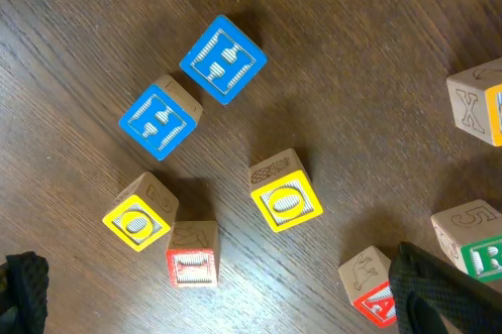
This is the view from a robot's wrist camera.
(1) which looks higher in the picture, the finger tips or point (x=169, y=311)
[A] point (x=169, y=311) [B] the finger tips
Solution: [B]
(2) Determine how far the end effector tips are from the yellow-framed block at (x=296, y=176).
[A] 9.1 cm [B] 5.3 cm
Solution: [A]
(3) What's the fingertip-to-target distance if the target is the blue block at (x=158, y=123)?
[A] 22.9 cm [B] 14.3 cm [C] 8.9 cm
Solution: [C]
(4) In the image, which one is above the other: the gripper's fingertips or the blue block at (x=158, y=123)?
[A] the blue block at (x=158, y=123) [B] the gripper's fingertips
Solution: [A]
